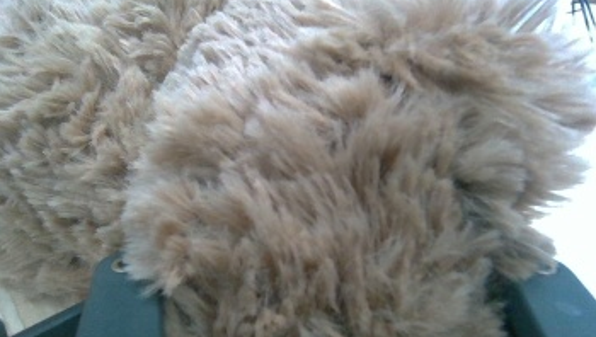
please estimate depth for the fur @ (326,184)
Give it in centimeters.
About 6.9 cm.
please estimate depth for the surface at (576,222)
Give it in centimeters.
About 22.6 cm.
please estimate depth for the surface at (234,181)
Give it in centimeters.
About 7.0 cm.
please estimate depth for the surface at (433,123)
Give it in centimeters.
About 7.1 cm.
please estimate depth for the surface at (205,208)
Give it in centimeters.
About 6.9 cm.
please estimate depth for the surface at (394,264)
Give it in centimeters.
About 6.6 cm.
